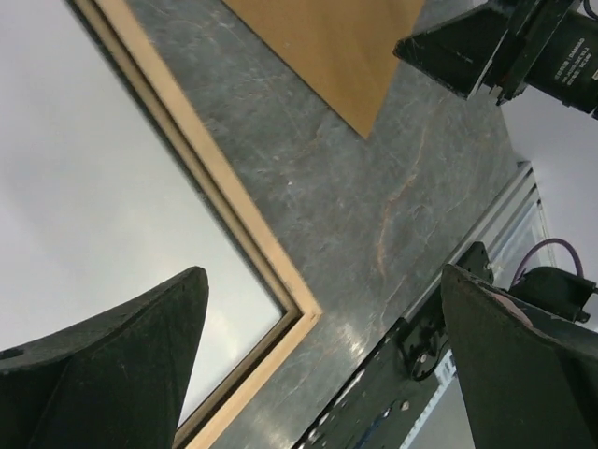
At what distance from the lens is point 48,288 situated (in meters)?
0.242

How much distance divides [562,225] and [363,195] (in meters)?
0.453

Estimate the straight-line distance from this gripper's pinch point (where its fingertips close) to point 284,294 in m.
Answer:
0.188

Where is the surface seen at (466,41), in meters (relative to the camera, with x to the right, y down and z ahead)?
(0.125, -0.137, 0.292)

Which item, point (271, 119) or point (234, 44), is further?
point (271, 119)

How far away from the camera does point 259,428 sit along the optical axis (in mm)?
328

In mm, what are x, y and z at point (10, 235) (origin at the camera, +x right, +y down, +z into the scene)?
(-158, 6, 232)

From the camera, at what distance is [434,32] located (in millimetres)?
309

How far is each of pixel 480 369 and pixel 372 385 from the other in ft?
1.057

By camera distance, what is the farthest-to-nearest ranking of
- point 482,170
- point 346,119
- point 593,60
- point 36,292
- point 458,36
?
point 482,170
point 346,119
point 458,36
point 593,60
point 36,292

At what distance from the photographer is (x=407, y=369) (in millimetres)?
434

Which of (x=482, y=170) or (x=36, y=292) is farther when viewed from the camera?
(x=482, y=170)

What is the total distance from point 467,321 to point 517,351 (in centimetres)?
3.1

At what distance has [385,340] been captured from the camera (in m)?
0.421

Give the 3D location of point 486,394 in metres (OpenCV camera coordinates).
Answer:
(0.050, 0.045, 0.103)

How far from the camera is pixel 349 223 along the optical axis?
0.388m

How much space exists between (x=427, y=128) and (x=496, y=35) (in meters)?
0.188

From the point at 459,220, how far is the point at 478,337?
0.427 meters

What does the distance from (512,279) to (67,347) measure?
0.633m

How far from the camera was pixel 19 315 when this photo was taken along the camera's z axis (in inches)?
9.23

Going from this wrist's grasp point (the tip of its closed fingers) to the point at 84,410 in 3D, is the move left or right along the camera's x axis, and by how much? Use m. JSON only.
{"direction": "left", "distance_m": 0.048}

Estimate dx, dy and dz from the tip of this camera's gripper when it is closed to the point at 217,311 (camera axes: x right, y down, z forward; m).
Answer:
(-0.068, 0.045, 0.153)

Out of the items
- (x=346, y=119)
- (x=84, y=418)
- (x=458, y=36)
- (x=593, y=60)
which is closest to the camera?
(x=84, y=418)

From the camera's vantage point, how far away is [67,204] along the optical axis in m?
0.248

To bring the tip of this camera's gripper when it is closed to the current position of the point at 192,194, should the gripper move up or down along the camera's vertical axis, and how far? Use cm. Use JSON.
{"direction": "up", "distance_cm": 4.0}

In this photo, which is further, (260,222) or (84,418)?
(260,222)

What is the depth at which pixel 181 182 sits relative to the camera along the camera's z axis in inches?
11.28
